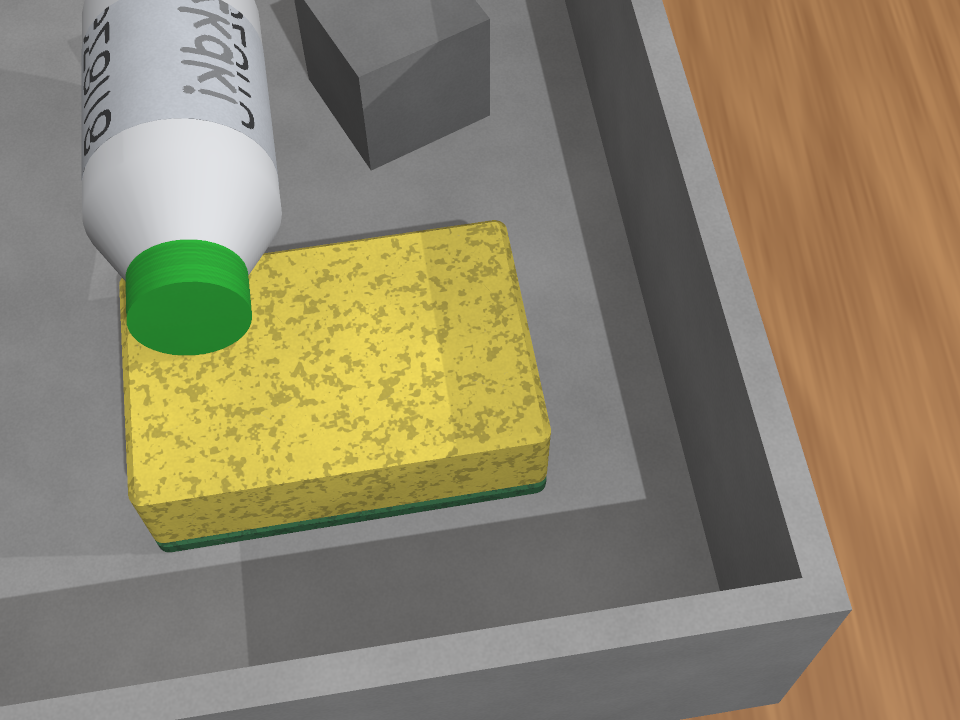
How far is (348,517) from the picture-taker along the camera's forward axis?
0.340 m

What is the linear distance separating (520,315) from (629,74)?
0.247ft

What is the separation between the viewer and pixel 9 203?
39.6 centimetres

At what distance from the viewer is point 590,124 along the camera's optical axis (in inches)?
16.11

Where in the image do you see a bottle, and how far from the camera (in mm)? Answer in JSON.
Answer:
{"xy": [178, 163], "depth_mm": 311}

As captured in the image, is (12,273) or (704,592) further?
(12,273)

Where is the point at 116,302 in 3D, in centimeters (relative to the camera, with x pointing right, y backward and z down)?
(-10.7, -37.8, -1.7)

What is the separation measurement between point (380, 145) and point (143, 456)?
0.129m

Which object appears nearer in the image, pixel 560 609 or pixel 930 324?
pixel 560 609

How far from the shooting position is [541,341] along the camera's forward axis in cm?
37.1

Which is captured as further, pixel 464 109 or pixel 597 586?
pixel 464 109

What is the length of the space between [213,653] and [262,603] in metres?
0.017

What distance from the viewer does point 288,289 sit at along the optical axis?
0.339 metres

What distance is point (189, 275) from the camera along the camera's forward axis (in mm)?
303

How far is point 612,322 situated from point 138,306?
5.42 inches

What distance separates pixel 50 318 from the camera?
1.233ft

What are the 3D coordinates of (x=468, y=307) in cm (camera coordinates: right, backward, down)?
(-0.3, -33.6, -1.4)

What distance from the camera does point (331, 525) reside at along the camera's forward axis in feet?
1.123
